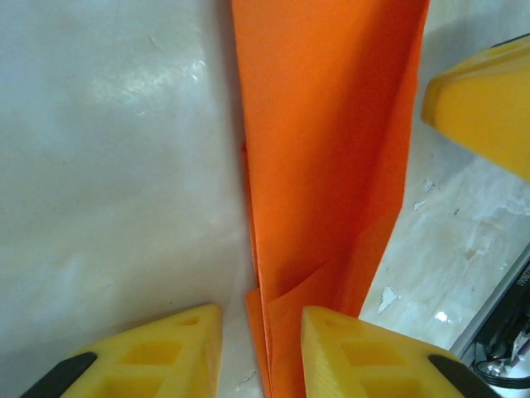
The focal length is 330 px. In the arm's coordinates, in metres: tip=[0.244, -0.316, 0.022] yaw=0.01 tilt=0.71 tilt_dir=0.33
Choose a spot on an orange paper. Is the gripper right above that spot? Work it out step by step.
Orange paper: pixel (328, 68)
Spot straight below the gripper: (248, 311)
Gap right in the image ≈ 0.027 m
Gap up in the image ≈ 0.071 m
Image right, in the arm's axes = (cos(yaw), sin(yaw)) = (cos(0.01), sin(0.01)) = (1.000, 0.010)
Image up, in the arm's axes = (-sin(yaw), cos(yaw)) = (-0.010, 1.000)
Move = gap right · image right + gap up · image up = 0.027 · (1.000, 0.010) + 0.071 · (-0.010, 1.000) = (0.026, 0.071) m
New position = tip + move = (0.244, -0.316) + (0.026, 0.071) = (0.270, -0.245) m
Length of the move = √(0.026² + 0.071²) = 0.076 m
Lined up (within 0.02 m)? 0.076 ≥ 0.02, so no
